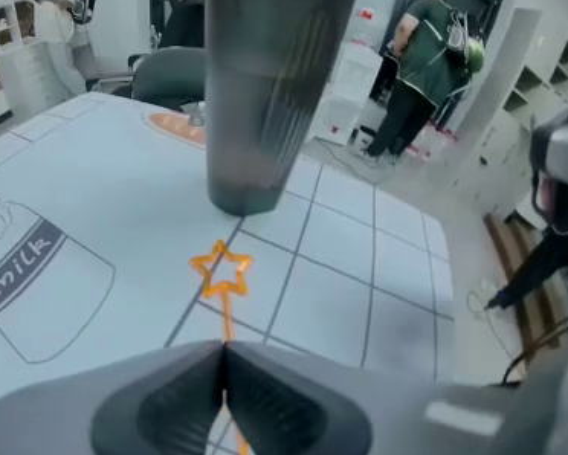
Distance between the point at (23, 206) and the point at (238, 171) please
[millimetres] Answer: 209
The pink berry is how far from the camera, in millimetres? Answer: No pink berry in this image
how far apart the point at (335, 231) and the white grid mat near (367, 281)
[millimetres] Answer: 53
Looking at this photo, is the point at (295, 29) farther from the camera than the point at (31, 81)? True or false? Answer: False
